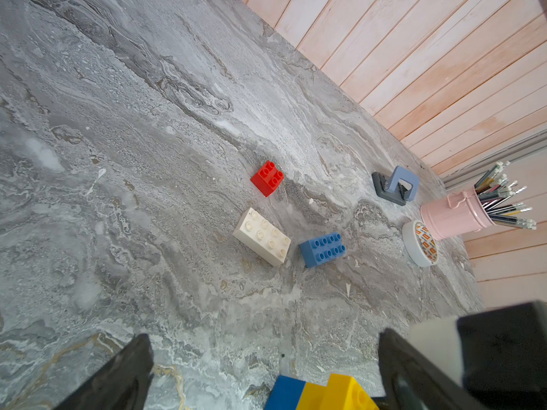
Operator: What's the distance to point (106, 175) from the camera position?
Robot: Roughly 0.204m from the viewpoint.
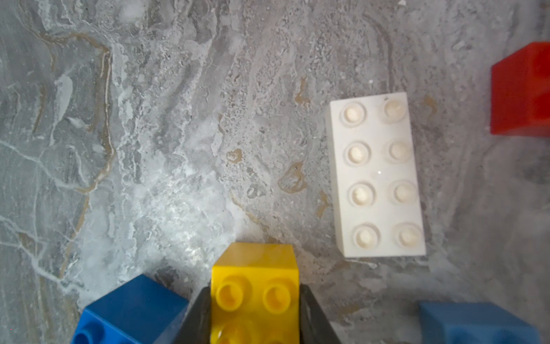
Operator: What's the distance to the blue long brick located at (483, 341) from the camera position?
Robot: Roughly 0.101m from the viewpoint.
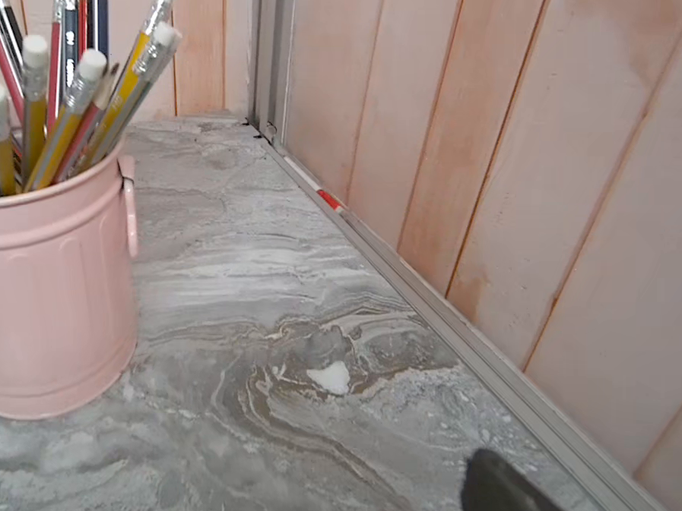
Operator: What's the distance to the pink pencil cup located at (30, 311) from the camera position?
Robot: Roughly 0.183m from the viewpoint.
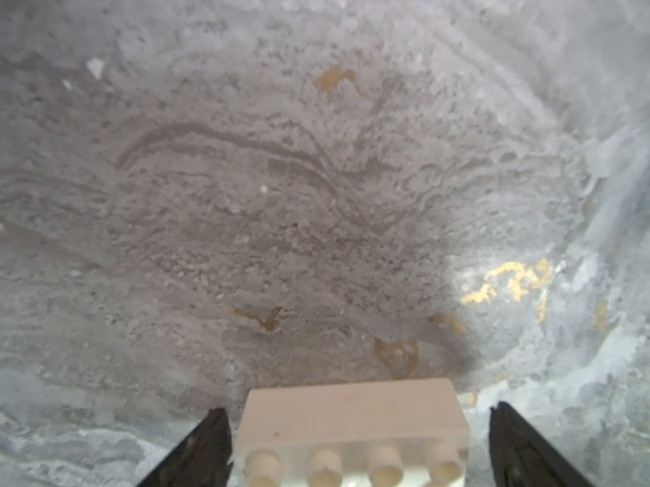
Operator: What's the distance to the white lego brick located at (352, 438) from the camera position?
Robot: Roughly 0.079m from the viewpoint.
